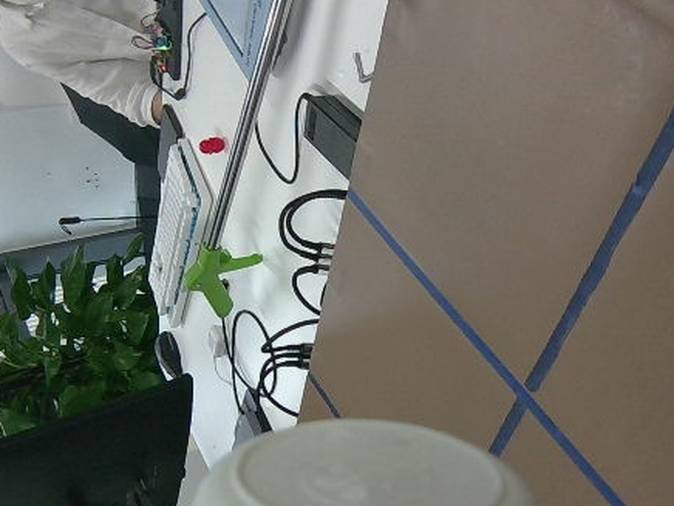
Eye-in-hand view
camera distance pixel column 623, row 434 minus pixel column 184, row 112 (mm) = -760
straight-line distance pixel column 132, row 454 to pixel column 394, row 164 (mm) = 644
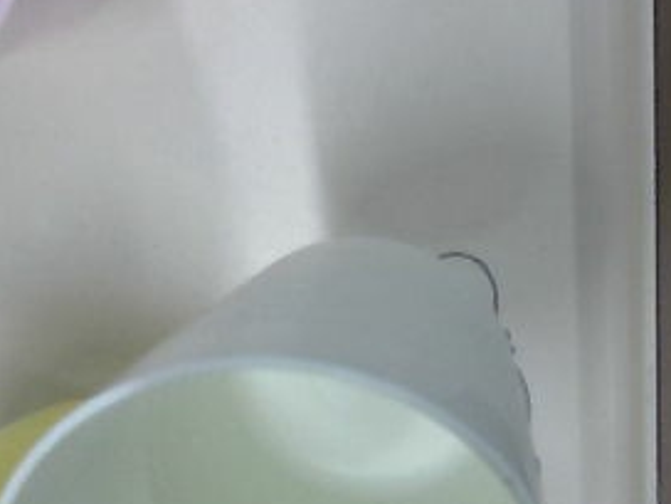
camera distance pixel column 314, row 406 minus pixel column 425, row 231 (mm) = -60
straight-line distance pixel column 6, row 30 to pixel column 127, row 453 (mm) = 80
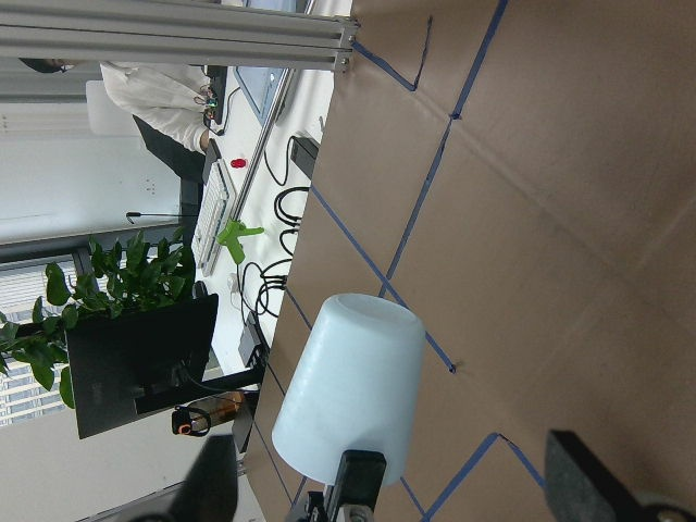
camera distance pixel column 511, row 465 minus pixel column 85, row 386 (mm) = -580
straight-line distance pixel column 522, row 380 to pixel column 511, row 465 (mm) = 109
